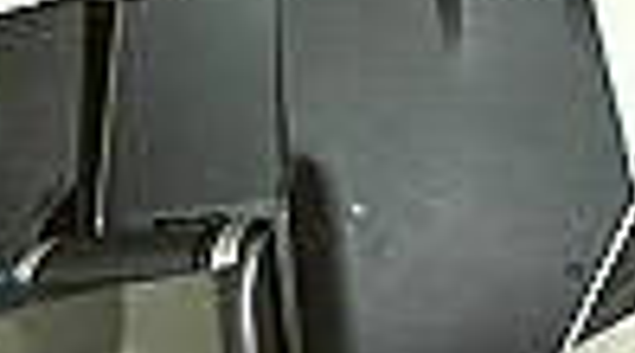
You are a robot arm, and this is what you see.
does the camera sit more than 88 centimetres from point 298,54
No.
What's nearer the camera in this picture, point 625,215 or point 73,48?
Point 625,215.
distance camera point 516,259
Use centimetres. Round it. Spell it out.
Forty centimetres.
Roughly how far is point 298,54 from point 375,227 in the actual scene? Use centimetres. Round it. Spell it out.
Fifteen centimetres.
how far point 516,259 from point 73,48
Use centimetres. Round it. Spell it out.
Forty-one centimetres.
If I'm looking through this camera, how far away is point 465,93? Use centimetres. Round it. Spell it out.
Forty-two centimetres.
